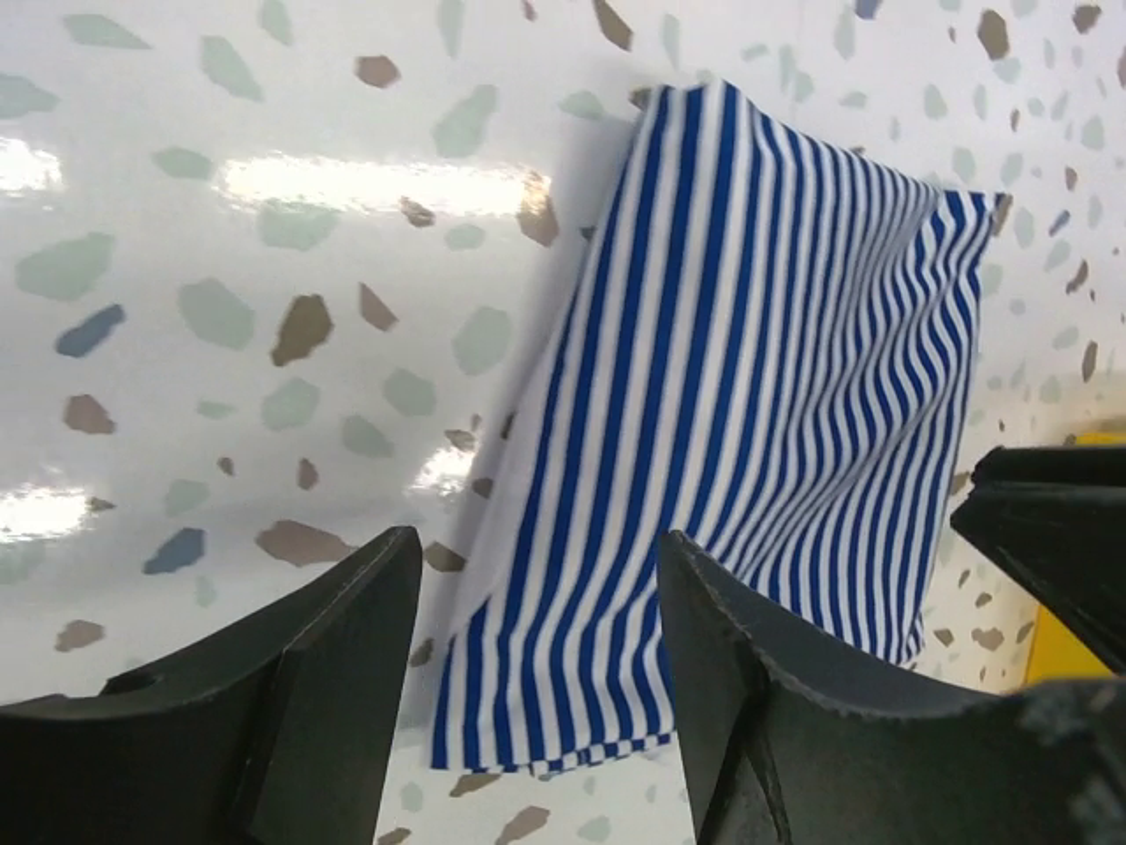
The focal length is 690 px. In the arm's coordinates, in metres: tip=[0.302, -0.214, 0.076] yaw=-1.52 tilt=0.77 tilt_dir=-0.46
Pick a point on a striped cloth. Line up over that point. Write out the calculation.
Striped cloth: at (748, 386)
Spot straight below the gripper: (451, 472)
Error right in the picture ≈ 0.086 m
Error up in the picture ≈ 0.025 m
Picture right, in the arm's axes = (cos(yaw), sin(yaw)) = (cos(-1.52), sin(-1.52)) = (0.051, -0.999)
Picture up, in the arm's axes = (-sin(yaw), cos(yaw)) = (0.999, 0.051)
Move = error right · picture right + error up · picture up = 0.086 · (0.051, -0.999) + 0.025 · (0.999, 0.051) = (0.029, -0.085) m
Goal = tip + move = (0.302, -0.214) + (0.029, -0.085) = (0.331, -0.299) m
Distance to move = √(0.029² + (-0.085)²) = 0.090 m
Lined up to begin with (within 0.02 m)? 0.090 ≥ 0.02, so no
